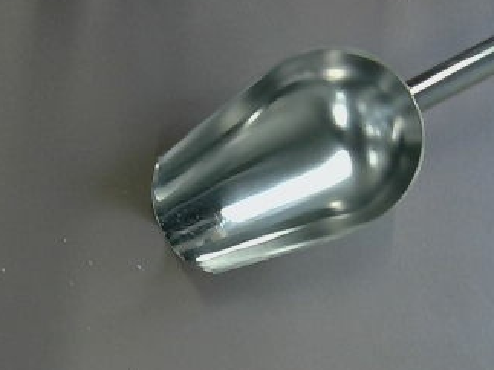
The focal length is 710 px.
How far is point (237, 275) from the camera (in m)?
0.401
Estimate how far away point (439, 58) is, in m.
0.420
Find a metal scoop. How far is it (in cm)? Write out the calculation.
Pixel: (312, 152)
Opposite edges: (315, 52), (411, 181)
Size in the image = sqrt((411 - 315)^2 + (181 - 52)^2) = 161 px
Physical size: about 8.5 cm
Depth = focal length * physical size / size in the image = 710 * 8.5 / 161 = 37.5 cm
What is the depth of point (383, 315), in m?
0.404
